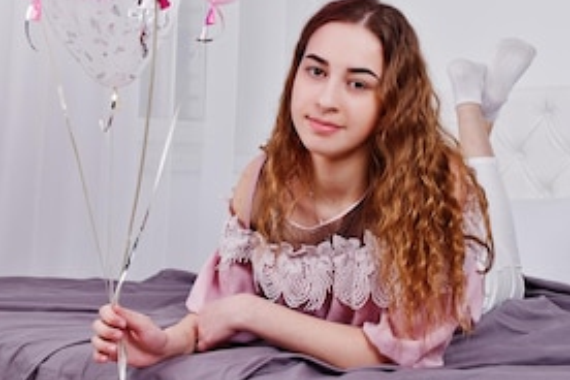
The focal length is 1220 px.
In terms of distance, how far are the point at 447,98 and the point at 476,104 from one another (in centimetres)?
129

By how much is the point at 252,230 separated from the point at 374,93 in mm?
338

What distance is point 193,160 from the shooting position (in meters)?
3.75

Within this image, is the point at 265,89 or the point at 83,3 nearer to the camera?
the point at 83,3

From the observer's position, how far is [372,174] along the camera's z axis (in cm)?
206

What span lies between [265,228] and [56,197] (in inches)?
53.5

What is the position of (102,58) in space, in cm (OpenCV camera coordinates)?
(-48, -34, 316)

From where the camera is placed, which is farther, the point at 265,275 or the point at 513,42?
the point at 513,42

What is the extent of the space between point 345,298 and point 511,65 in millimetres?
1024

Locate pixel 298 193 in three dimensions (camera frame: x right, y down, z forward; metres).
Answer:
(0.02, 0.01, 2.08)

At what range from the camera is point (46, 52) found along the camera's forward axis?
10.6 feet

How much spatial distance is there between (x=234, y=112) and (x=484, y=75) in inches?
46.0

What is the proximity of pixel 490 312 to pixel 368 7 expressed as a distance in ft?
2.25

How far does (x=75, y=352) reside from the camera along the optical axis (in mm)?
2010

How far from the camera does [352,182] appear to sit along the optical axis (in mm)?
2059

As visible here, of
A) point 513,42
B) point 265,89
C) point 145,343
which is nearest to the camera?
point 145,343

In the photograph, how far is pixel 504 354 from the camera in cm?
200

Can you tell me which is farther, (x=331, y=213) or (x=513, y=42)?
(x=513, y=42)

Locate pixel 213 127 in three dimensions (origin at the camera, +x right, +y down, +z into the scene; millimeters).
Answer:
(-221, -195, 3764)

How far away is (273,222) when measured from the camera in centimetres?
206

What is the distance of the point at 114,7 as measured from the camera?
303 centimetres

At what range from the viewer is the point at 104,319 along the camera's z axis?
1719mm

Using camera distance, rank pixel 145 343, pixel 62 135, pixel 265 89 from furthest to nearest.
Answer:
pixel 265 89 → pixel 62 135 → pixel 145 343
